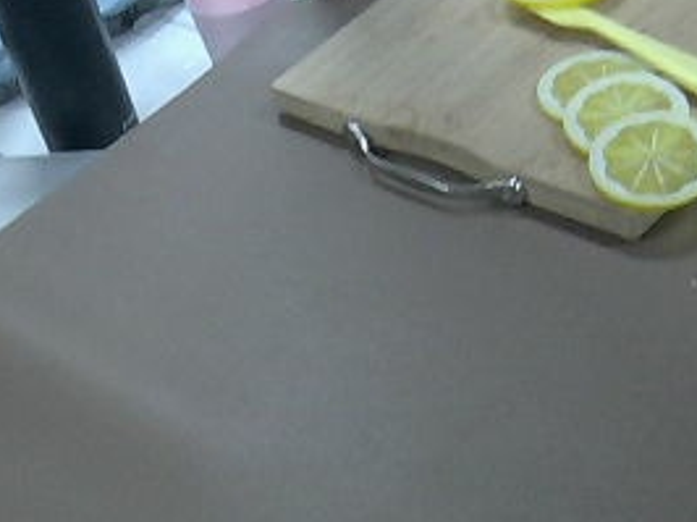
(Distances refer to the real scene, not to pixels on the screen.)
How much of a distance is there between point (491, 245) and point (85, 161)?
35.1cm

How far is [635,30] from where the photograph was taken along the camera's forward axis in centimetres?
67.2

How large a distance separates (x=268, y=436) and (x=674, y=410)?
0.169 m

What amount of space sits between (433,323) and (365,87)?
0.572 ft

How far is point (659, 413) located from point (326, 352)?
0.492ft

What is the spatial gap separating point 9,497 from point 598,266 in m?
0.287

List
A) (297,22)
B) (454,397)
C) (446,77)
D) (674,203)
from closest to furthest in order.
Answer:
(454,397)
(674,203)
(446,77)
(297,22)

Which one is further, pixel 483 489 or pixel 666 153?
pixel 666 153

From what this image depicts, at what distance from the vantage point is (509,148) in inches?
24.35

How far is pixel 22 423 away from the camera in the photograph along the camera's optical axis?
0.566 m

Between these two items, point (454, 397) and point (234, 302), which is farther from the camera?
point (234, 302)

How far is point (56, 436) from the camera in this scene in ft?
1.821

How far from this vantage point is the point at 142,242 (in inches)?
25.66

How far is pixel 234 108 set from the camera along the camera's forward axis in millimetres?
728

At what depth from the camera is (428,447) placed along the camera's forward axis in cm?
50.9

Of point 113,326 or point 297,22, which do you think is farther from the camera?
point 297,22

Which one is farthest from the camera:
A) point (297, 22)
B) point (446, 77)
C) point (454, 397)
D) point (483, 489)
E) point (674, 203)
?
point (297, 22)

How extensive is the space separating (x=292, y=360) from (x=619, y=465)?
0.518 feet

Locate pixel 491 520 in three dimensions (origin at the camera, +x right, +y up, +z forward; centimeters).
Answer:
(5.6, -10.1, 47.4)

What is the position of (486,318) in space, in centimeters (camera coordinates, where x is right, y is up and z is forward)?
(6.2, -2.6, 55.8)

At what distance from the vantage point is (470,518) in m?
0.477

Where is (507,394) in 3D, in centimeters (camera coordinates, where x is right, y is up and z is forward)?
(6.7, -5.7, 52.2)

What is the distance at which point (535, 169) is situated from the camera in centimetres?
60.2
